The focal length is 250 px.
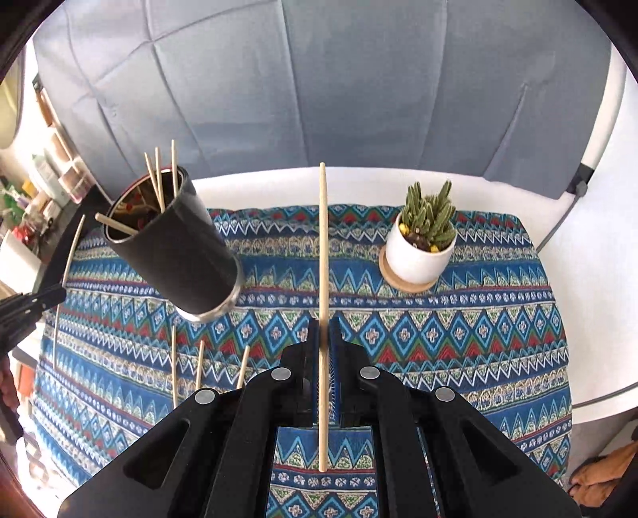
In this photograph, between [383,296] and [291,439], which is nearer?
[291,439]

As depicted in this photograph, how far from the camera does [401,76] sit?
255 millimetres

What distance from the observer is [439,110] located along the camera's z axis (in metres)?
0.288

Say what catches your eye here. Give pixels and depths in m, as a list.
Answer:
- white pot (423,243): 0.243 m
- patterned cloth (459,339): 0.249 m

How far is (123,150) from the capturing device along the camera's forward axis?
371 mm

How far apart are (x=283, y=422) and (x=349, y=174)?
0.423 meters

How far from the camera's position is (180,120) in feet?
1.082

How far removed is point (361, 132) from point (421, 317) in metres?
0.292

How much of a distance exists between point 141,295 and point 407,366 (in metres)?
0.397

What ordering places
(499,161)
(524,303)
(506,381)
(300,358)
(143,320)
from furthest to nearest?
(499,161) > (143,320) > (524,303) > (506,381) > (300,358)

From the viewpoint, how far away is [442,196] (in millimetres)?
225

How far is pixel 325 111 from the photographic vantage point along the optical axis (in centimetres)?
32.2

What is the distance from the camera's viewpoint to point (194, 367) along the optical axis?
0.844ft

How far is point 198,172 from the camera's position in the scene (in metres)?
0.438

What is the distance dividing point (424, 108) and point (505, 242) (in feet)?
0.816

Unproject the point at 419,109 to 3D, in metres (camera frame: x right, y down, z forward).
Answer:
(0.157, -0.237, 0.296)

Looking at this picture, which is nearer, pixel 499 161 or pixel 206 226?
pixel 206 226

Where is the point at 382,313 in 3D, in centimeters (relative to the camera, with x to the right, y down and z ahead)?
(7.4, 5.5, 26.8)
